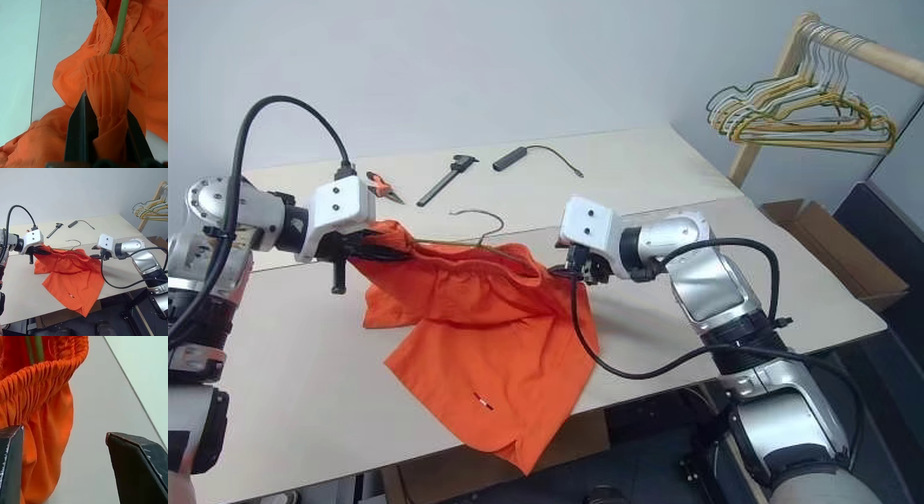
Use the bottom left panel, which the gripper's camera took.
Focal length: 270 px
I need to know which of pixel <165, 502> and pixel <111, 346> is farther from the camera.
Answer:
pixel <111, 346>
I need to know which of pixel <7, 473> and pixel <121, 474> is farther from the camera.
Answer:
pixel <121, 474>
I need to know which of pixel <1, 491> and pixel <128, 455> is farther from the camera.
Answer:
pixel <128, 455>
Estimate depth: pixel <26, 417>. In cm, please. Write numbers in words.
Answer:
eleven centimetres
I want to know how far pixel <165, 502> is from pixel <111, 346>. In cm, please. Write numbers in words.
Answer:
thirty-three centimetres
